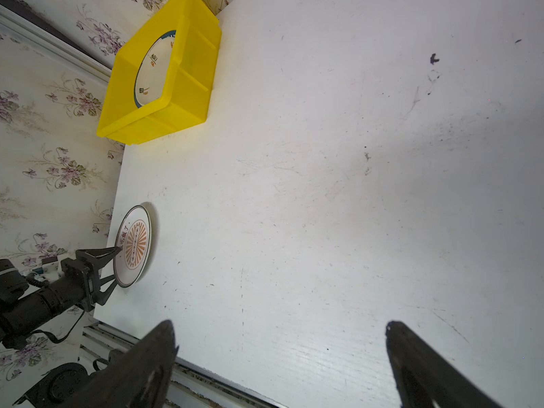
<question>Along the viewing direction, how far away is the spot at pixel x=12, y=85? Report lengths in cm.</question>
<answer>62 centimeters</answer>
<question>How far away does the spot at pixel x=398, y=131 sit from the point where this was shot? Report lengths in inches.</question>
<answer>10 inches</answer>
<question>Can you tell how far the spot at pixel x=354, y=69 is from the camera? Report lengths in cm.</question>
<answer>30 centimeters</answer>
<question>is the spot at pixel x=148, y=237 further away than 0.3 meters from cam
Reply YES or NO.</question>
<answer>YES</answer>
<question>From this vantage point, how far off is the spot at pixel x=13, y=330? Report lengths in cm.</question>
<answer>38 centimeters</answer>
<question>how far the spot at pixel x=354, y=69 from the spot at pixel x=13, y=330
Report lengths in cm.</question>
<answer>64 centimeters</answer>
